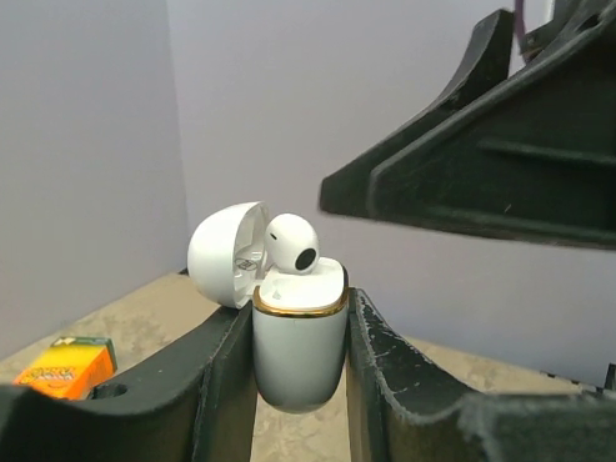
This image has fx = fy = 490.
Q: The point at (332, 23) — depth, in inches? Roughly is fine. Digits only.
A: 26
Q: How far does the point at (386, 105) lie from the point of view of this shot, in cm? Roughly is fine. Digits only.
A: 67
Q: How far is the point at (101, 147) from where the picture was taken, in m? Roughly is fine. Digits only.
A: 0.75
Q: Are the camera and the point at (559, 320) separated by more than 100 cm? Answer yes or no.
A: No
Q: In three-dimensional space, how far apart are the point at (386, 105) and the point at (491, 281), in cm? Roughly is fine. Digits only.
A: 29
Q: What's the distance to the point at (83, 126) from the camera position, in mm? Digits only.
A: 719
